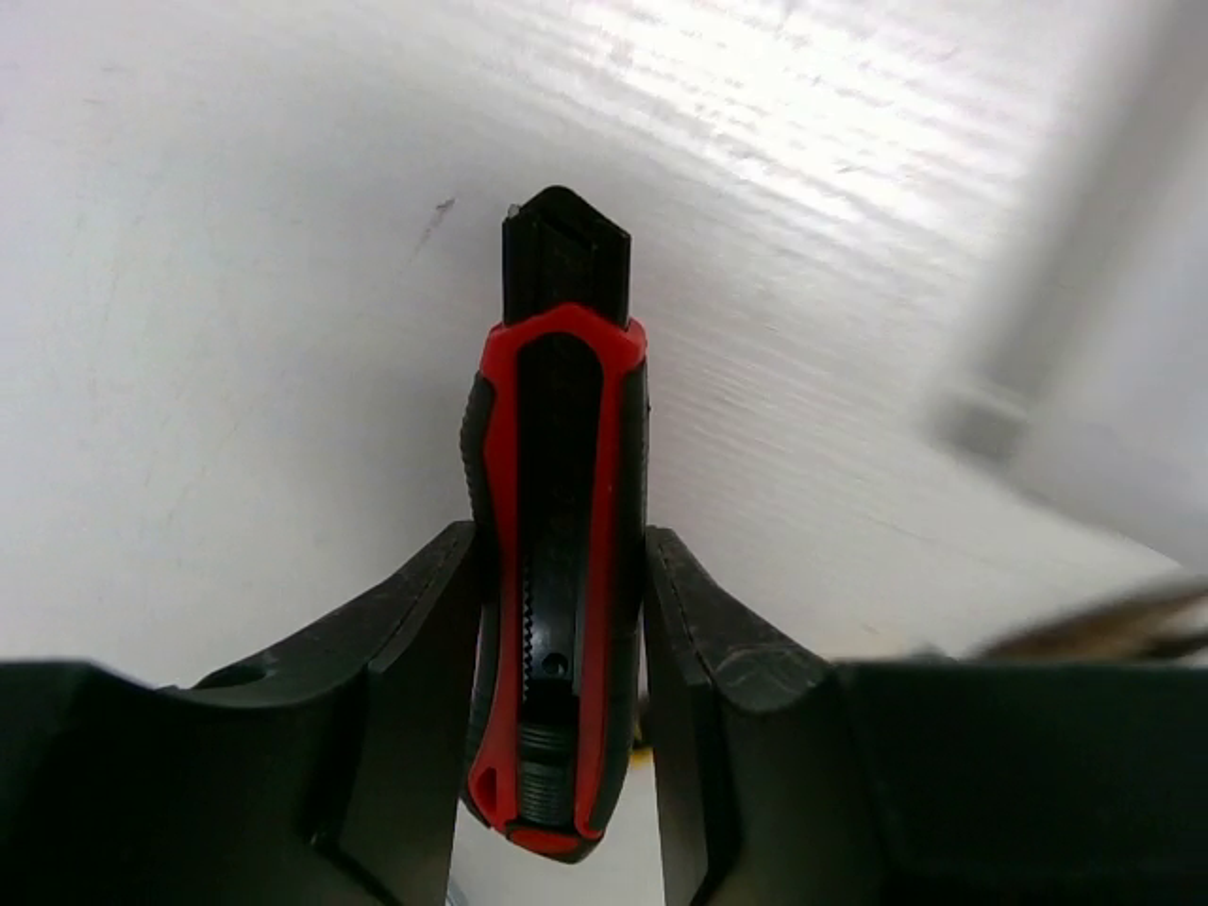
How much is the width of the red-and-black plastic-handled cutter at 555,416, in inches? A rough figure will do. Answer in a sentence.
Measured across, the red-and-black plastic-handled cutter at 555,416 comes to 1 in.

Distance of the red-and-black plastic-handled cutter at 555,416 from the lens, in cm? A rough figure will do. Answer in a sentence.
The red-and-black plastic-handled cutter at 555,416 sits 12 cm from the camera.

